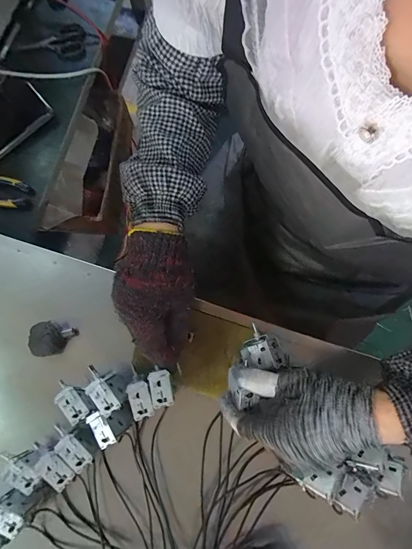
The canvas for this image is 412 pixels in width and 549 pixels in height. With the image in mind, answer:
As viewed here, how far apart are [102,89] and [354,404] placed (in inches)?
25.17

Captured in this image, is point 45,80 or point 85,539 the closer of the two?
point 85,539

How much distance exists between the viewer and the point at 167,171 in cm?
30.2

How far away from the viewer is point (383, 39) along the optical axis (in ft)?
0.608

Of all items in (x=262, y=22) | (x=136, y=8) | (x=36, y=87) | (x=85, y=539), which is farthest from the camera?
(x=136, y=8)

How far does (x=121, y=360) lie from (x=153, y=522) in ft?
0.640

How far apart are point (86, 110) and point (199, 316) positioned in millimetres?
444

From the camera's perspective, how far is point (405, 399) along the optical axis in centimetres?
26.1

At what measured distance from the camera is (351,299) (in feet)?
1.551

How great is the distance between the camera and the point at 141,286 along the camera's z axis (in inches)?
12.00

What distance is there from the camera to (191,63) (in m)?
0.295

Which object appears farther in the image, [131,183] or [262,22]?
[131,183]

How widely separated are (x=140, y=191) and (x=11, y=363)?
305mm

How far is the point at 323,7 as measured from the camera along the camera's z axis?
0.584ft

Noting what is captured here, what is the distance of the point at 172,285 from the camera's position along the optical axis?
1.018 ft

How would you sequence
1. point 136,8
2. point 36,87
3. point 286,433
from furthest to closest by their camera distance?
point 136,8, point 36,87, point 286,433

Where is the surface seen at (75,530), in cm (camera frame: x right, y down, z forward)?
(-15.5, 30.4, 36.9)

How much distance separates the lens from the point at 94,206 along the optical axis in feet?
2.135

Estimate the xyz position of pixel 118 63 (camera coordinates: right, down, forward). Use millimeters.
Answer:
(-196, -474, 697)

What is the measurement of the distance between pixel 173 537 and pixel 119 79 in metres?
0.865

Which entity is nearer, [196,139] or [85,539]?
[196,139]

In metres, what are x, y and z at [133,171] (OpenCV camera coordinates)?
(-0.073, -0.104, 0.312)

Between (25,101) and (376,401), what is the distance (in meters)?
0.682
